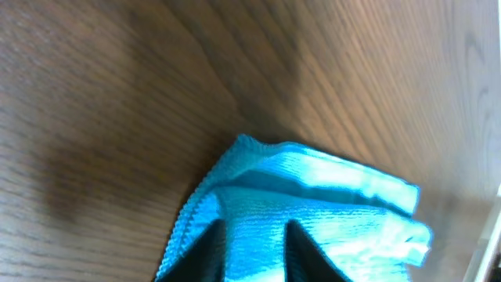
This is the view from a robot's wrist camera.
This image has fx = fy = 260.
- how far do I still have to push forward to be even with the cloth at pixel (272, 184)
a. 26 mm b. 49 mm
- b. 49 mm
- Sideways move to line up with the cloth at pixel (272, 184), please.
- 12 mm to the right
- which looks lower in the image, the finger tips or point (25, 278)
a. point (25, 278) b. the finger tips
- a. point (25, 278)
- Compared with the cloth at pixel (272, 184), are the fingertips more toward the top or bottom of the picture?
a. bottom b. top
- a. bottom
